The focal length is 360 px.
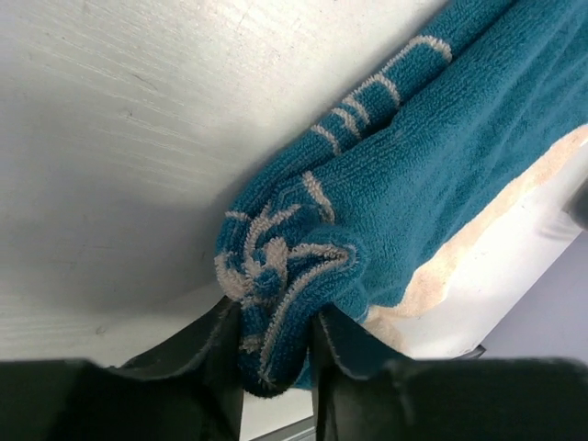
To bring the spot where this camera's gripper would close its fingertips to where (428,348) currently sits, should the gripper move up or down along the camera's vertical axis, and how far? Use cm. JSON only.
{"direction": "down", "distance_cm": 14.1}

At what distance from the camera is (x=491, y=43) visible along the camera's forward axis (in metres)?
0.130

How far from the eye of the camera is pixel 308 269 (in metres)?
0.119

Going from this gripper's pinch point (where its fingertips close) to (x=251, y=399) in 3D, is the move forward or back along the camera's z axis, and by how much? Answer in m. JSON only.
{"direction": "forward", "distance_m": 0.099}

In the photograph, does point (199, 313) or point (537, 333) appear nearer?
point (199, 313)

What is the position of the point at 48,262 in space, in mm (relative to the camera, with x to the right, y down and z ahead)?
(-75, 12, 105)

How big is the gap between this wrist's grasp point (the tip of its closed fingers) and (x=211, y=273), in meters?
0.029

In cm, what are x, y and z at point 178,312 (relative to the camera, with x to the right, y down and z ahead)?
(-5.1, 3.8, 15.1)

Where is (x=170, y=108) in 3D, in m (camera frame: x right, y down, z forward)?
(-0.036, -0.032, 0.100)

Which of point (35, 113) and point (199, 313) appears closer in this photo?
point (35, 113)

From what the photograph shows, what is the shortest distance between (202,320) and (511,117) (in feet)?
0.526

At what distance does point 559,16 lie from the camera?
0.454ft

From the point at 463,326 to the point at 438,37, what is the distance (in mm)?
480

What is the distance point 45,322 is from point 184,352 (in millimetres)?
71

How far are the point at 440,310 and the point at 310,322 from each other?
0.319 meters

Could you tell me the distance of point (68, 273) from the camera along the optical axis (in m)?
0.111

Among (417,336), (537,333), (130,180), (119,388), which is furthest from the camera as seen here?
(537,333)

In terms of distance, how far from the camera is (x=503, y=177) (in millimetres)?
207

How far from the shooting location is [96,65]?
0.084 metres

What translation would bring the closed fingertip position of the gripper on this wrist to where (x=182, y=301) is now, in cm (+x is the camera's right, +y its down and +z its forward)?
(-4.1, 0.8, 0.0)

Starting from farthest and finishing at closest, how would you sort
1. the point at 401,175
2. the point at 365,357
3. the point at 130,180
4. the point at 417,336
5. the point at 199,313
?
the point at 417,336
the point at 199,313
the point at 401,175
the point at 130,180
the point at 365,357

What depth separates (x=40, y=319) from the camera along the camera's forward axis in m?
0.115

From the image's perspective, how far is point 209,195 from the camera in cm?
12.5

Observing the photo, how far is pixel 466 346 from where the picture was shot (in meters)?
0.633

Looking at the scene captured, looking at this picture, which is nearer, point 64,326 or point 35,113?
point 35,113

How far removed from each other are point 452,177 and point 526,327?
0.704 meters

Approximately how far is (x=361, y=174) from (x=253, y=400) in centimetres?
19.6
